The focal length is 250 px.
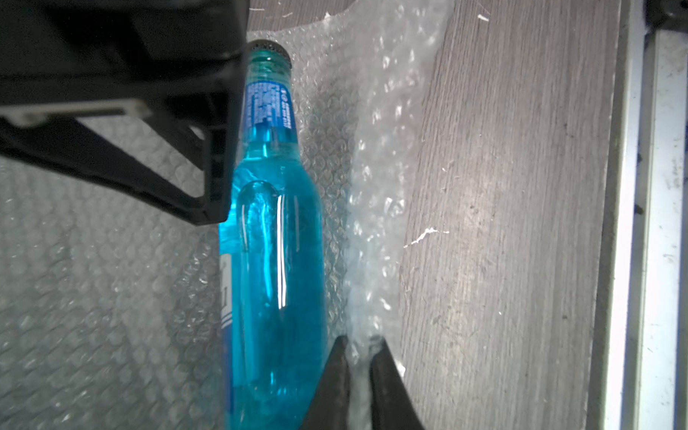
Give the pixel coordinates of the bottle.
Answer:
(276, 244)

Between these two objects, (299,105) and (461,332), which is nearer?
(461,332)

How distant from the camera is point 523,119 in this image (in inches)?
6.81

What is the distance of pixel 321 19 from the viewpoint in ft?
0.613

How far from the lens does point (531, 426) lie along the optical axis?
0.497 ft

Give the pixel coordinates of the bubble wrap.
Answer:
[103,265]

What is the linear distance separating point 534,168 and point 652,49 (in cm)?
12.5

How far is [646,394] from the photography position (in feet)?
0.490

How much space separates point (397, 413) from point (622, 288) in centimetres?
19.2

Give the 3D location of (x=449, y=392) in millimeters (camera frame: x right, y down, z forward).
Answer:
(65, 102, 155)

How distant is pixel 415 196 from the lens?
0.169 m

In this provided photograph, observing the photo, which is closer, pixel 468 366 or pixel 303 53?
pixel 468 366

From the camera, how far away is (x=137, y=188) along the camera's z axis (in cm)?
9.3

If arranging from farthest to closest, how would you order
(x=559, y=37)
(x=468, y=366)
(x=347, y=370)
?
(x=559, y=37) > (x=468, y=366) > (x=347, y=370)

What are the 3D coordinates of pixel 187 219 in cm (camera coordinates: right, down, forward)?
(-6.5, 0.2, 10.9)

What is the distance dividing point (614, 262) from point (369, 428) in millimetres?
190

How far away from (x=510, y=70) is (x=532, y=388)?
199mm

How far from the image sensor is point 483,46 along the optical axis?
180 mm

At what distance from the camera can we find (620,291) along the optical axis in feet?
0.517
